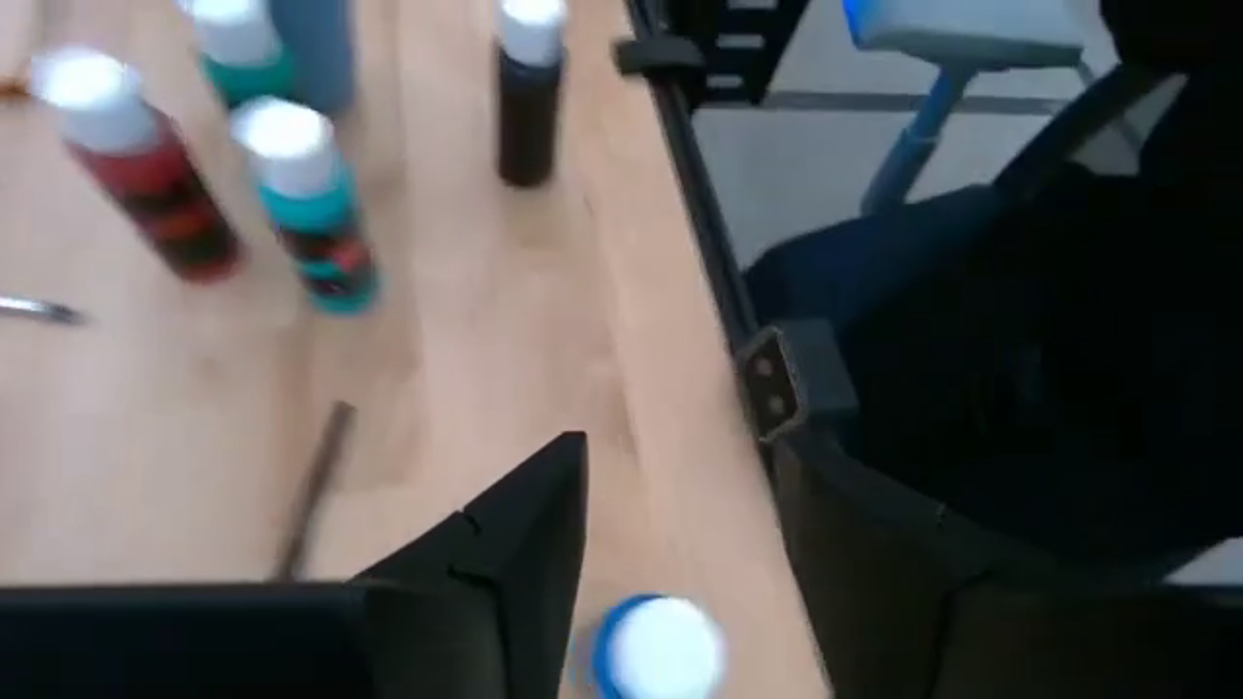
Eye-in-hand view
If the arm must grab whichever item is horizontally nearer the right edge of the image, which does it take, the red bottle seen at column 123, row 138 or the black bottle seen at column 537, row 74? The black bottle.
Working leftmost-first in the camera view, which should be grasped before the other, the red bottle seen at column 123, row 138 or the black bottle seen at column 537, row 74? The red bottle.
